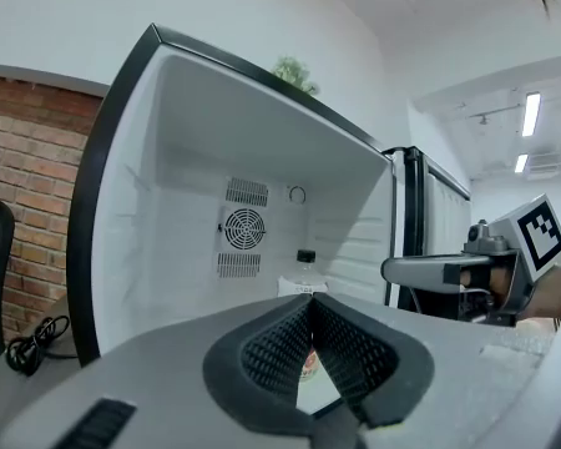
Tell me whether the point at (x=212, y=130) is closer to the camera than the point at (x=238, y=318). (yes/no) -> no
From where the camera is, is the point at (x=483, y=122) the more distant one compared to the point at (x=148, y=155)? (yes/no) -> yes
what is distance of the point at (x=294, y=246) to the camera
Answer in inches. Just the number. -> 18.1
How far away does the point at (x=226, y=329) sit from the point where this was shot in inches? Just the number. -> 2.9
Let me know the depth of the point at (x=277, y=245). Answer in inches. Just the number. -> 17.2
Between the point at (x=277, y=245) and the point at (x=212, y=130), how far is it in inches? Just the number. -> 10.9
